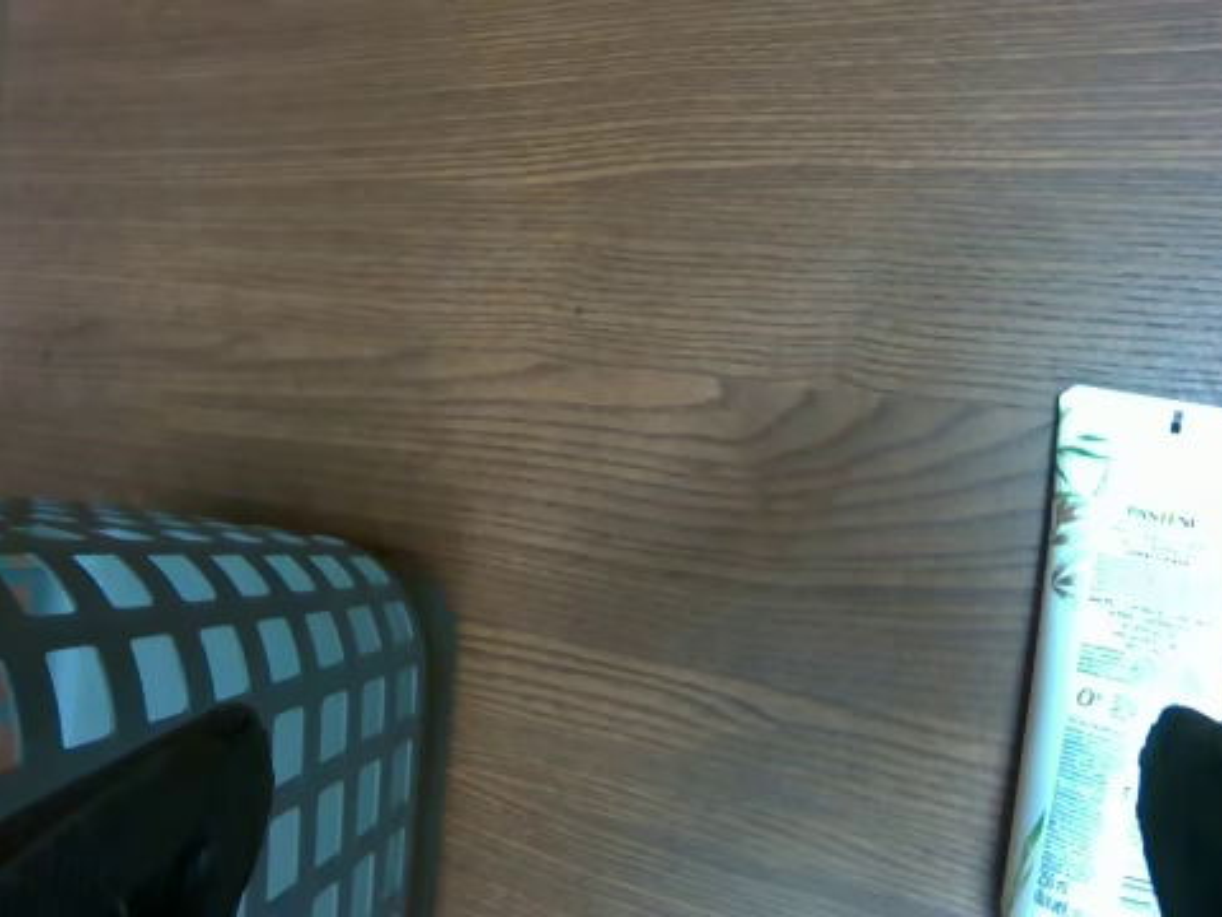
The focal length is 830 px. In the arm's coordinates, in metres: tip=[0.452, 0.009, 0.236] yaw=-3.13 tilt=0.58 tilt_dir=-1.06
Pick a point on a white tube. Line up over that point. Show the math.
White tube: at (1174, 485)
Spot straight below the gripper: (876, 575)
Gap right in the picture ≈ 0.101 m
Gap up in the picture ≈ 0.035 m
Picture right, in the arm's axes = (cos(yaw), sin(yaw)) = (cos(-3.13), sin(-3.13)) = (-1.000, -0.012)
Picture up, in the arm's axes = (-sin(yaw), cos(yaw)) = (0.012, -1.000)
Move = gap right × picture right + gap up × picture up = 0.101 × (-1.000, -0.012) + 0.035 × (0.012, -1.000) = (-0.101, -0.036) m
New position = tip + move = (0.452, 0.009) + (-0.101, -0.036) = (0.351, -0.027) m
Length of the move = √((-0.101)² + (-0.036)²) = 0.107 m
Lined up before moving (within 0.02 m)? 0.107 ≥ 0.02, so no
